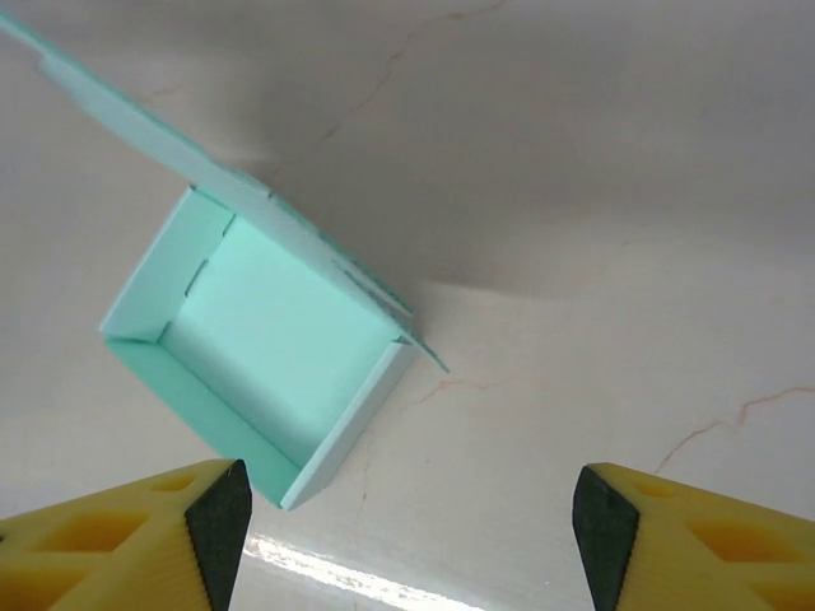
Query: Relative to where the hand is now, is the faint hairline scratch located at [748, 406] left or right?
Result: right
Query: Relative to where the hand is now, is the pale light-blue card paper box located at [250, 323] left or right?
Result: left
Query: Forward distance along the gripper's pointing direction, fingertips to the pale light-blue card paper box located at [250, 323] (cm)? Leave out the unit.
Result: 19.6
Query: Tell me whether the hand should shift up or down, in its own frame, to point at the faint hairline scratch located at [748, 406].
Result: down
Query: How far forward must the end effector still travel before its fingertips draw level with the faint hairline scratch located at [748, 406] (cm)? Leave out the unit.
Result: 11.3
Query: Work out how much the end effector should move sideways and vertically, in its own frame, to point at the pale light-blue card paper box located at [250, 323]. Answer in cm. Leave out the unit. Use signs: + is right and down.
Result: -9.7, 7.4
